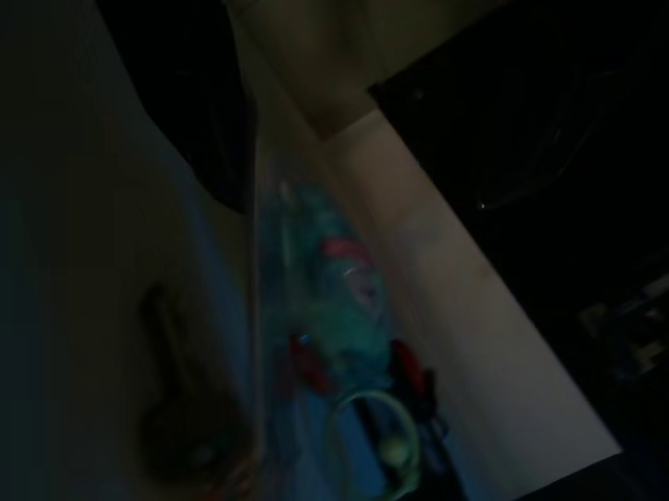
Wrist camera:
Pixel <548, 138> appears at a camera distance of 3 in.
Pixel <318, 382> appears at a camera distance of 6 in.
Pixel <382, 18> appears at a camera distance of 35 in.
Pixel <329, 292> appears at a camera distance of 6 in.
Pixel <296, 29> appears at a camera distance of 33 in.
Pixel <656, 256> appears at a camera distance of 30 in.
